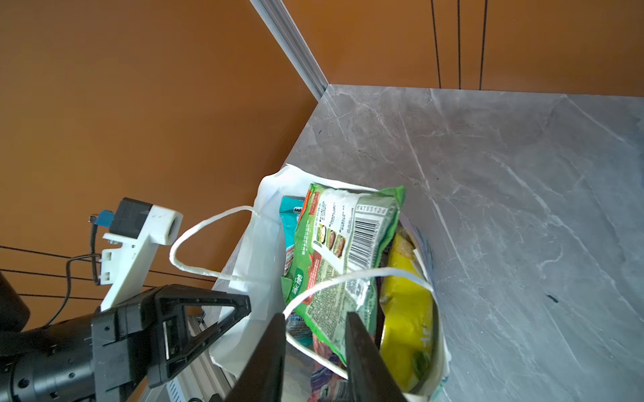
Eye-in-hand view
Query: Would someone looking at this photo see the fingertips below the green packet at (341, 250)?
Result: yes
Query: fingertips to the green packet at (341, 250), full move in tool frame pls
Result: 2.1 cm right, 3.2 cm down and 8.5 cm forward
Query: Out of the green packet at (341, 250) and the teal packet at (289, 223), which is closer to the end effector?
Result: green packet
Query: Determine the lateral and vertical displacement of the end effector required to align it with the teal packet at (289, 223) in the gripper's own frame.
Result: 3.3 cm left and 6.1 cm down
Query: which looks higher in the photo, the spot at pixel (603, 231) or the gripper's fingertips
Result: the spot at pixel (603, 231)
